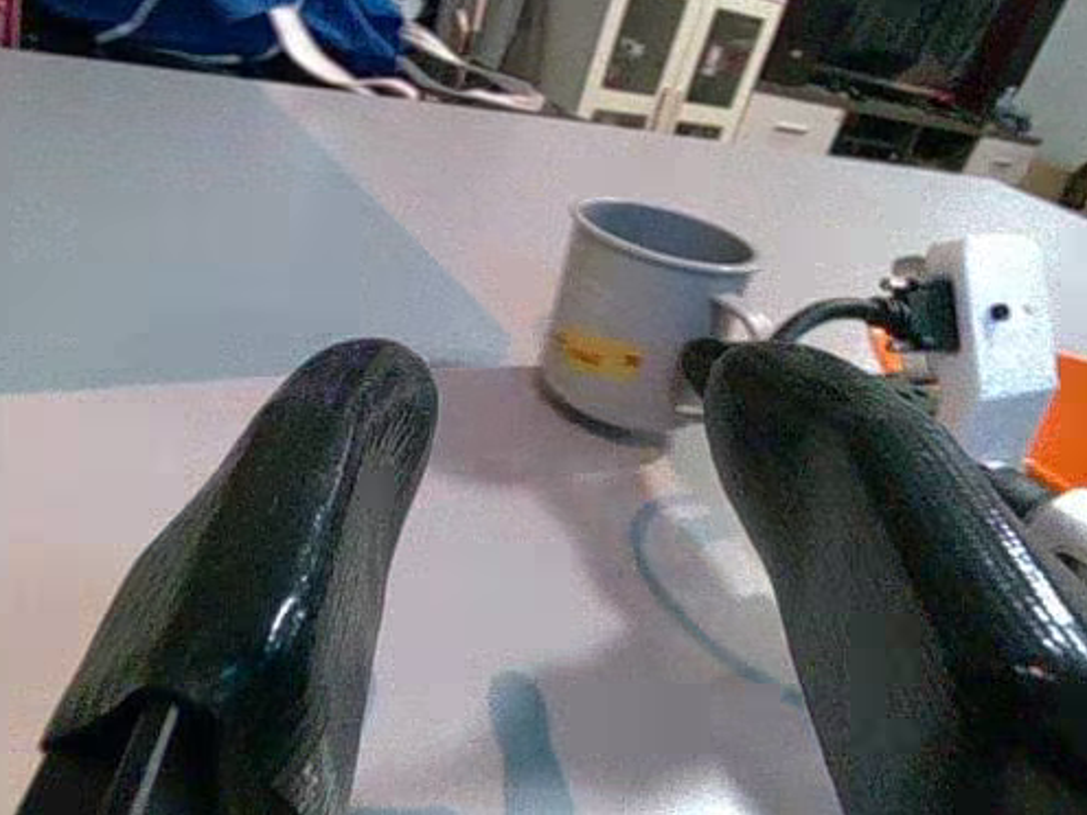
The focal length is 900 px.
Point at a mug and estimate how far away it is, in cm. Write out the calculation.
Pixel: (658, 277)
Edges: (558, 300), (728, 335)
Apparent size = sqrt((728 - 558)**2 + (335 - 300)**2) = 174 px
Actual size ~ 6.8 cm
Distance = focal length * actual size / apparent size = 900 * 6.8 / 174 = 35.2 cm
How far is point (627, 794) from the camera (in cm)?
22.4
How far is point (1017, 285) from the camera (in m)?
0.27
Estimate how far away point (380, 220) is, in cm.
54.4
